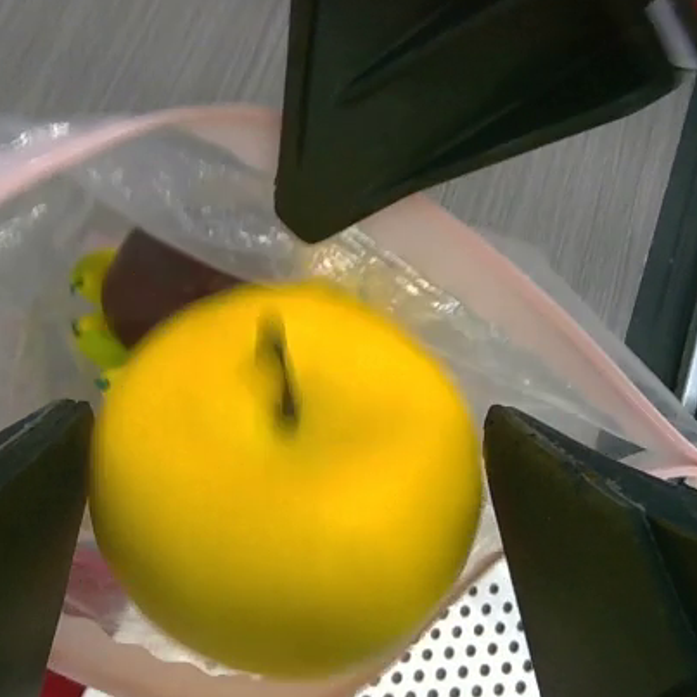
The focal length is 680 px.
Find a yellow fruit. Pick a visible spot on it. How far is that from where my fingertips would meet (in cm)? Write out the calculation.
Where the fingertips would meet: at (287, 417), depth ≈ 14.9 cm
Yellow fruit: at (291, 545), depth ≈ 11.5 cm
Forward = object depth − fingertip depth = 11.5 − 14.9 = -3.4 cm
Right of the fingertips ≈ 0.1 cm
Down from the fingertips ≈ 1.8 cm
Straight-line distance = √(forward² + right² + down²) = √((-3.4)² + 0.1² + 1.8²) = 3.8 cm
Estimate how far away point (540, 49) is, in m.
0.109
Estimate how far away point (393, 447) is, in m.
0.125
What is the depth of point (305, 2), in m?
0.112
